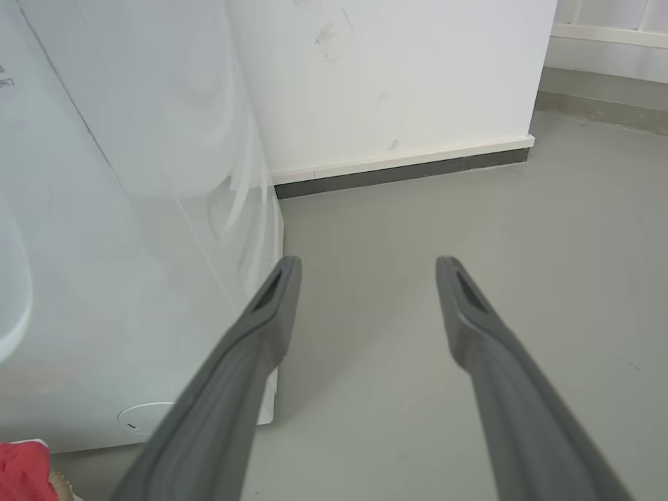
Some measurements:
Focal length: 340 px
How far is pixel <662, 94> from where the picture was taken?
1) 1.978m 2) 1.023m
2

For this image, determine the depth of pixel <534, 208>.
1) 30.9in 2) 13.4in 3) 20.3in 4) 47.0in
1

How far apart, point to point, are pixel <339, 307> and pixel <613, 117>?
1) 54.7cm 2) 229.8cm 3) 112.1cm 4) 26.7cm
3

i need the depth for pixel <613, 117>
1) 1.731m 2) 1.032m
2

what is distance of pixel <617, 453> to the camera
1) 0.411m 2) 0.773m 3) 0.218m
1

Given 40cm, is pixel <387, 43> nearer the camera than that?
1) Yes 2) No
2

